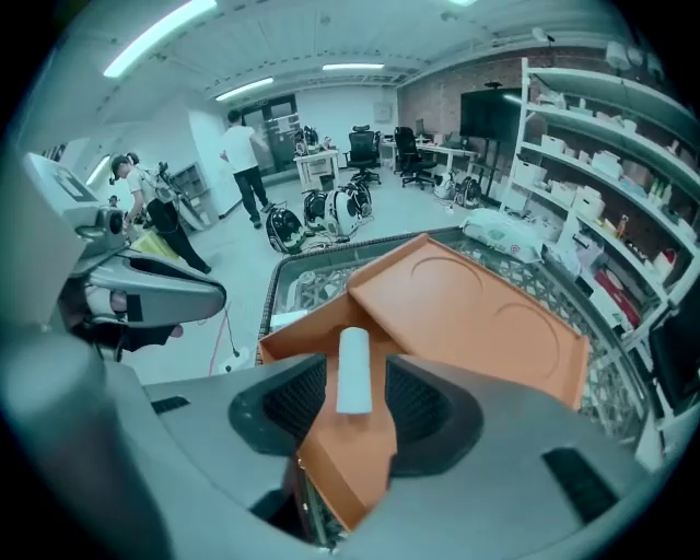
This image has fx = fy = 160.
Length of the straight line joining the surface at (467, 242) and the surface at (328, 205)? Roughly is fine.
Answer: Close to 142 cm.
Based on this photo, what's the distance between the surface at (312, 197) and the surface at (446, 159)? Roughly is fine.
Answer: ~296 cm
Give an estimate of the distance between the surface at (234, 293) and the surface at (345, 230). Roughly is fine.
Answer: 119 cm or so.
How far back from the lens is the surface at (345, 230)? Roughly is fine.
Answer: The surface at (345, 230) sits about 161 cm away.
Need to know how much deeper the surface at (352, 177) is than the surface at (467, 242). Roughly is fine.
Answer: About 312 cm further away.
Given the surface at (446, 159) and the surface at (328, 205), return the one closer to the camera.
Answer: The surface at (328, 205) is closer to the camera.
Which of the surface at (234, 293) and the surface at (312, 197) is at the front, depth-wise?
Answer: The surface at (234, 293) sits closer.
